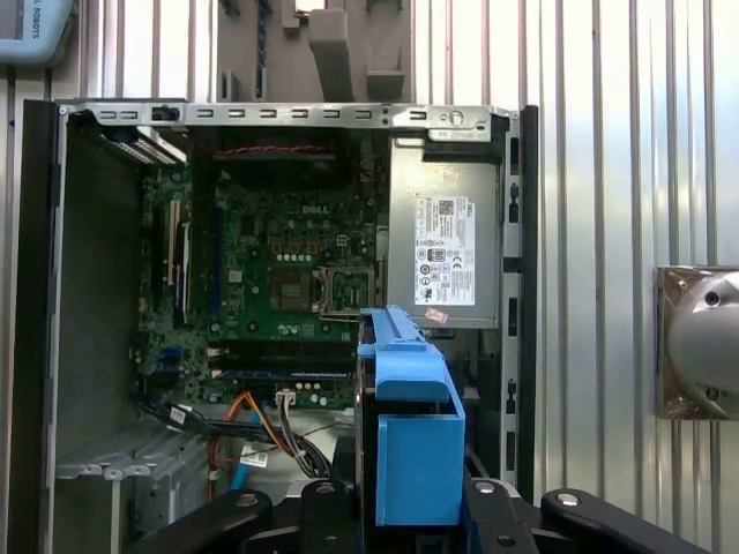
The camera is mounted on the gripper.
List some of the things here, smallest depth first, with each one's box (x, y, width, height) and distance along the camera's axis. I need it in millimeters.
1. silver metal device: [387, 137, 113, 191]; 326 mm
2. silver metal device: [659, 267, 80, 152]; 447 mm
3. green computer motherboard: [133, 165, 249, 244]; 470 mm

